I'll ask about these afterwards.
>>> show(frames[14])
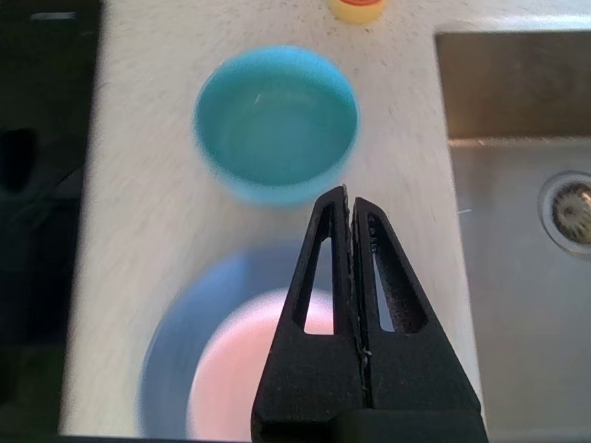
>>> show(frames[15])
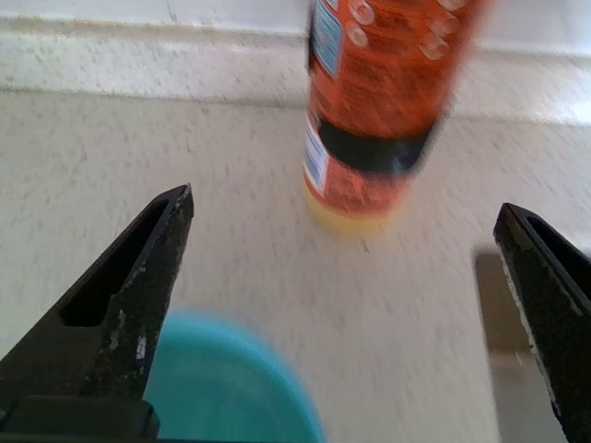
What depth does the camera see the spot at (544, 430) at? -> Roughly 0.173 metres.
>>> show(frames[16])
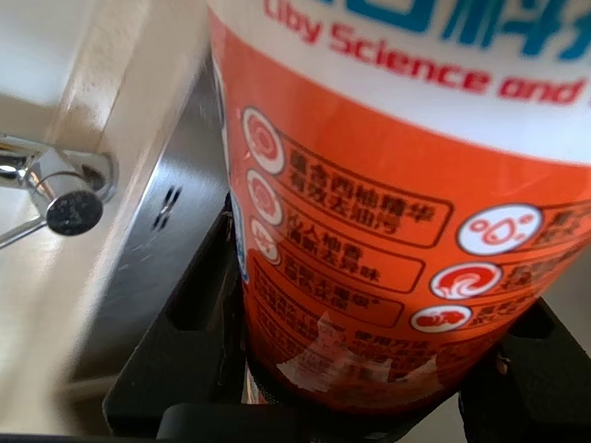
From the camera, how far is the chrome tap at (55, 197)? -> About 0.350 metres from the camera.
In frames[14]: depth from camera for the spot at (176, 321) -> Somewhere near 0.262 metres.
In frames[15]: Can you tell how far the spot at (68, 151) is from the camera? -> Roughly 0.256 metres.
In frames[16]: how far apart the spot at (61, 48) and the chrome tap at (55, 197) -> Best guess: 0.149 metres.
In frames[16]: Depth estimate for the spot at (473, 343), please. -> Approximately 0.062 metres.
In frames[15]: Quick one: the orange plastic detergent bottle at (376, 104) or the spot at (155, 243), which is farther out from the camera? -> The orange plastic detergent bottle at (376, 104).
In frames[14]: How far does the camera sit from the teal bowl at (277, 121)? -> About 0.311 metres from the camera.
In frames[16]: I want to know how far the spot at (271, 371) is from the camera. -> 0.079 metres from the camera.
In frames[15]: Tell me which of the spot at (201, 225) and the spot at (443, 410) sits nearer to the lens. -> That's the spot at (443, 410).
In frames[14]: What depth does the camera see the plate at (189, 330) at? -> Maybe 0.265 metres.
